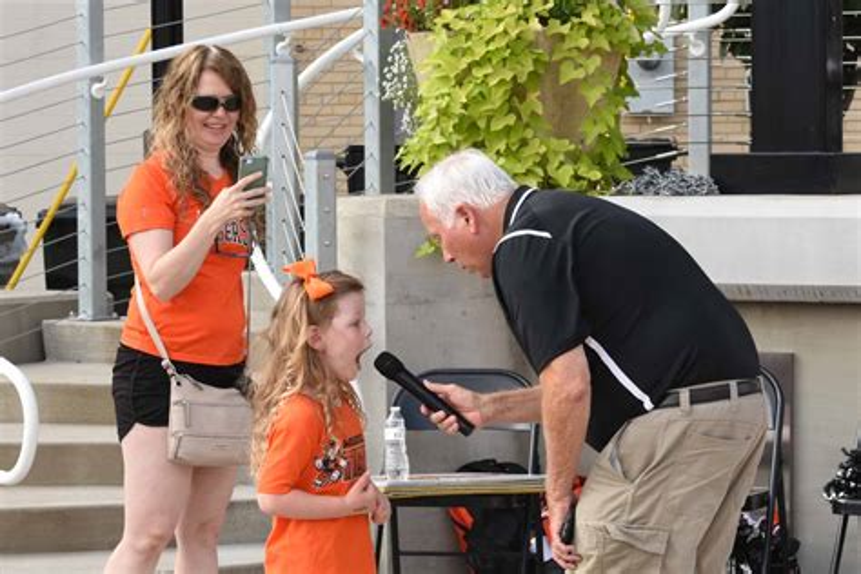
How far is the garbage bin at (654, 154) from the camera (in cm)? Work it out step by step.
Edge pixels: (623, 156), (678, 155)
Physical size ≈ 28.9 cm
Size in the image = √((678 - 623)² + (156 - 155)²) = 55 px
Focal length ≈ 3290 px
Distance from the camera = focal length · physical size / size in the image = 3290 · 28.9 / 55 = 1728.7 cm
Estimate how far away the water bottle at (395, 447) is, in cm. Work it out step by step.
Edge pixels: (396, 406), (397, 479)
Physical size ≈ 22.4 cm
Size in the image = √((397 - 396)² + (479 - 406)²) = 73 px
Distance from the camera = focal length · physical size / size in the image = 3290 · 22.4 / 73 = 1009.5 cm
